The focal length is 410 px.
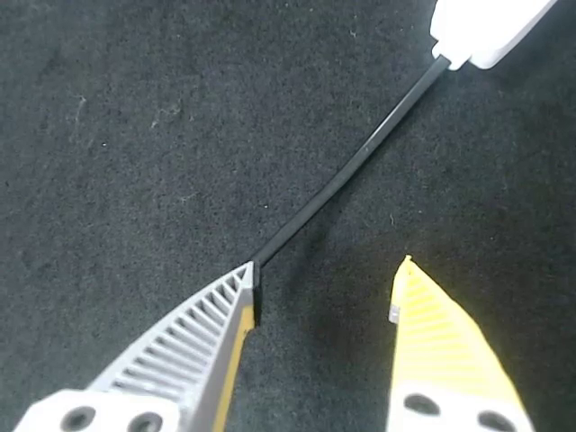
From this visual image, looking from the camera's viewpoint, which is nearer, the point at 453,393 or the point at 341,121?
the point at 453,393

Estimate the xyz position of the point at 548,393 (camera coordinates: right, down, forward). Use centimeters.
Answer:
(8.5, 5.7, 12.8)

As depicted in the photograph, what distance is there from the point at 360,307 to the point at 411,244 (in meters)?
0.028

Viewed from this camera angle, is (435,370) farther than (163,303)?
No

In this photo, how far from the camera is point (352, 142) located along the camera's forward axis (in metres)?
0.152

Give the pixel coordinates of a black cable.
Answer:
[351,163]

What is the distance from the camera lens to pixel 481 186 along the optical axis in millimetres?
141

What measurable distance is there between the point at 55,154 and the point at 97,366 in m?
0.089

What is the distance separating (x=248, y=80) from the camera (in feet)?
0.536

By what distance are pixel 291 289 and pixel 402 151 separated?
64 mm

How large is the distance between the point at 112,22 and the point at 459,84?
5.72 inches

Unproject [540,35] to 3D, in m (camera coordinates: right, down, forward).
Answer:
(0.093, -0.063, 0.146)

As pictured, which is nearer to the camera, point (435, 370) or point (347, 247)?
point (435, 370)

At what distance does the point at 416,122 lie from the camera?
149 mm

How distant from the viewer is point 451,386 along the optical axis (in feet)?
0.261

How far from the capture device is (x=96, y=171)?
169mm

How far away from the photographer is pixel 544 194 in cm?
13.7

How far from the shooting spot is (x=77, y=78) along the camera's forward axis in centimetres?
17.8
